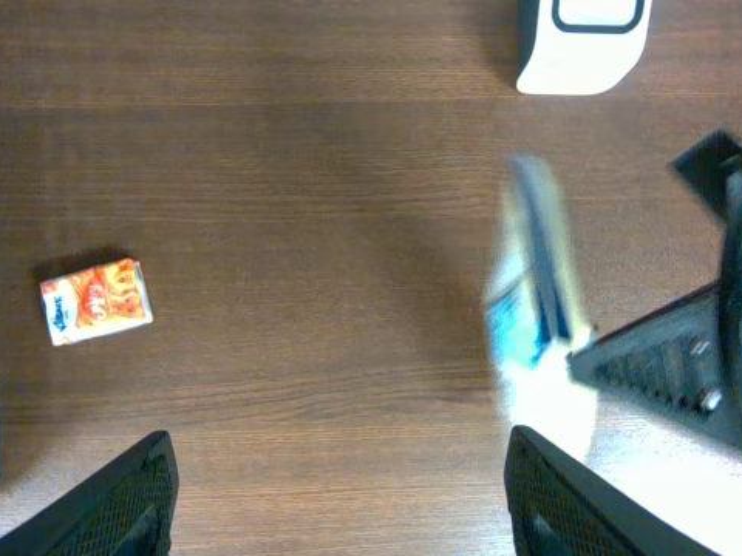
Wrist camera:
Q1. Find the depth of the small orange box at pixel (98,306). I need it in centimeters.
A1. about 39 centimeters

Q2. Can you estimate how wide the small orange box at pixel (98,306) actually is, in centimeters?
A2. about 5 centimeters

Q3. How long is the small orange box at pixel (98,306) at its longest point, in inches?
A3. about 3 inches

